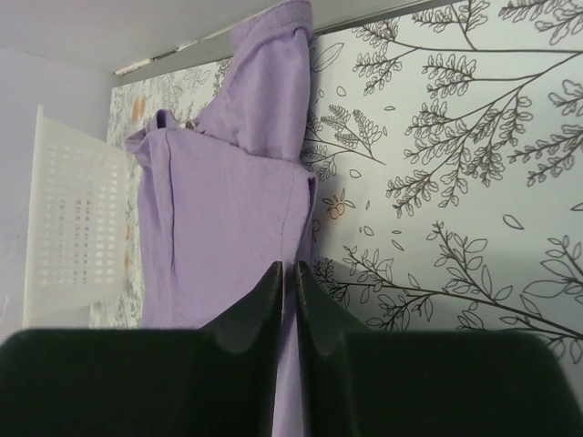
How far does the point at (235, 313) lie from the point of view of this shot? Measure in millimeters. A rough figure will do. Don't use digits. ninety millimetres
Find the depth of the point at (250, 76). Measure in millimeters. A rough figure will do. Don't use digits. one hundred seventy-two millimetres
Find the distance between the point at (474, 262) and the camera. Measure in millimeters. A rough figure will do. Don't use digits. one hundred millimetres
Of the point at (146, 215) and the point at (69, 297), which has the smaller depth? the point at (146, 215)
Depth to the point at (230, 244), please. Measure in millimeters. A rough figure will do. Don't use digits. two hundred six millimetres
distance the point at (474, 262) and the point at (230, 244)
Measure in millimeters. A rough figure will do. Don't use digits. one hundred thirty-six millimetres
Depth of the point at (536, 181) from the viewer? Measure in millimeters. A rough figure will do. Don't use digits. eighty-nine millimetres
